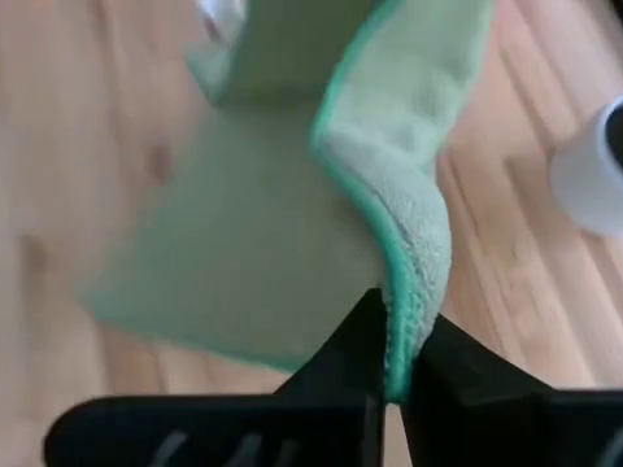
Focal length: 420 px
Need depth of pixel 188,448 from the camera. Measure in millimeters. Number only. 37
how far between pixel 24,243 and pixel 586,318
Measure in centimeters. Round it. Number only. 45
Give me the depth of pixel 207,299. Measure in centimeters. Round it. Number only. 32
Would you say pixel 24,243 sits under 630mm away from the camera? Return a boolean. true
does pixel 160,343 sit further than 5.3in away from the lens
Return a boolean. true
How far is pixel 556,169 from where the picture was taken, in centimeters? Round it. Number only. 35
